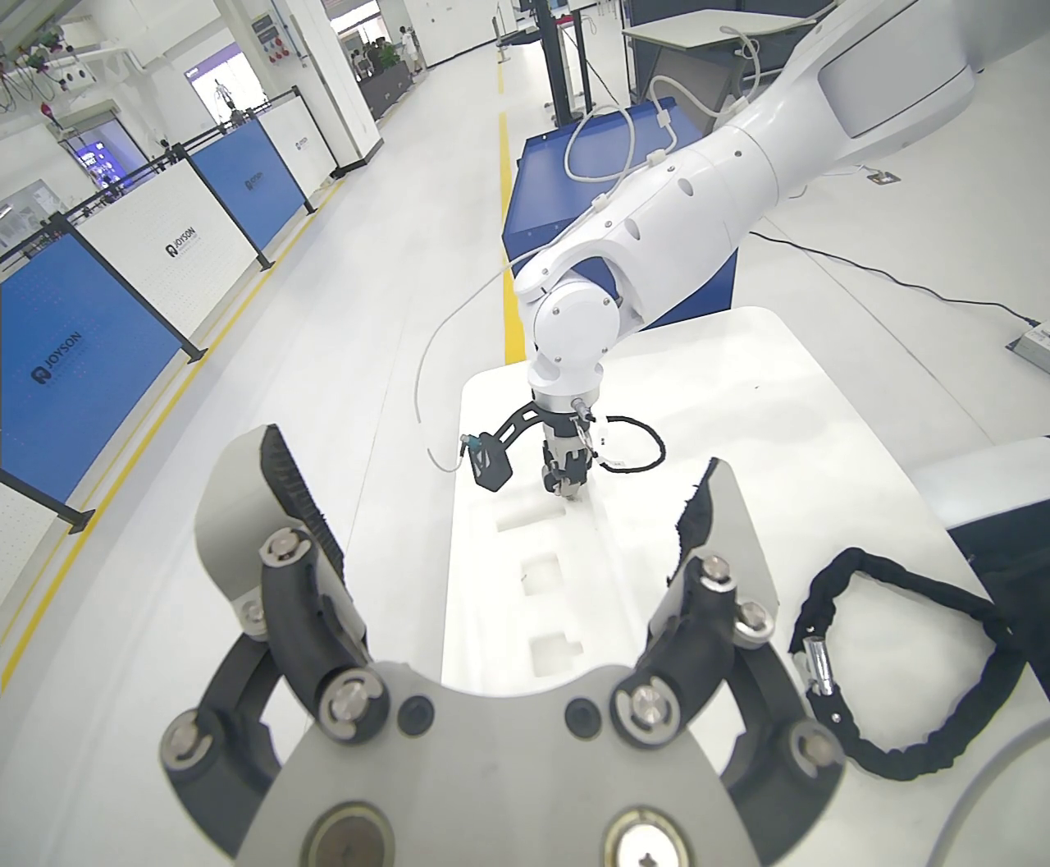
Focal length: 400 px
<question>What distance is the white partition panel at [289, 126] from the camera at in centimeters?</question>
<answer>449.3 centimeters from the camera.</answer>
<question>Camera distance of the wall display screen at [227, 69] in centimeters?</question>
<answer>Roughly 455.6 centimeters.</answer>
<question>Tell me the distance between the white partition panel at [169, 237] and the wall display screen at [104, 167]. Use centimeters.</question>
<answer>Estimated: 284.5 centimeters.</answer>
